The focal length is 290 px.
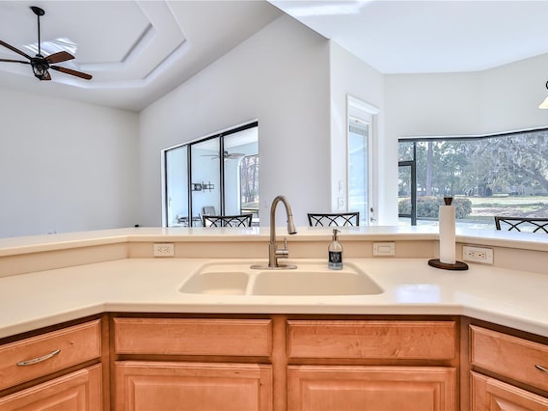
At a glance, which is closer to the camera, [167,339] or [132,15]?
[167,339]

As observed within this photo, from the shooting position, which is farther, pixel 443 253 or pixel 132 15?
pixel 132 15

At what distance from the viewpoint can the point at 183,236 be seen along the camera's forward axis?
156 centimetres

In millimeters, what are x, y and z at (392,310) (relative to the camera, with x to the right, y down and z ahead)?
(363, 322, 889)

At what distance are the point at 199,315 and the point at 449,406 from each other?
0.82 m

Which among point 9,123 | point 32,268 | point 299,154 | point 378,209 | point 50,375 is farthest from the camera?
point 9,123

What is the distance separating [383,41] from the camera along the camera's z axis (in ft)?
10.5

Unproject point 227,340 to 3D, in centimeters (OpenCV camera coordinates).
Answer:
(-15, 43, 92)

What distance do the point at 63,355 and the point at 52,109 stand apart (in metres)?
6.42

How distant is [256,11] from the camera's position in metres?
3.19

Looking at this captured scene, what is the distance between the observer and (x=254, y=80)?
3724mm

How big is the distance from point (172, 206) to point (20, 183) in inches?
105

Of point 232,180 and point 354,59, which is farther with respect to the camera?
point 232,180

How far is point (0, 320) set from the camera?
801mm

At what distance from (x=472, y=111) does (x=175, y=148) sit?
5.05m

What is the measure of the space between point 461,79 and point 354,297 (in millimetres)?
4629

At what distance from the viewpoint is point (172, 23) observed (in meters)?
3.42

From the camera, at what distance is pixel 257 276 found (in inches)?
53.1

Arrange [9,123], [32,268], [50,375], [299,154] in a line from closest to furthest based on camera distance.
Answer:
[50,375] < [32,268] < [299,154] < [9,123]

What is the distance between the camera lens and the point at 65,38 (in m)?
3.81

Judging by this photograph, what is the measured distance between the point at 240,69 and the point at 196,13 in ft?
2.94

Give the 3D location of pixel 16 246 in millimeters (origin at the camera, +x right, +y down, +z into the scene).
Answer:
(-1138, 181, 1265)

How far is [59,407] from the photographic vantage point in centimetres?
86
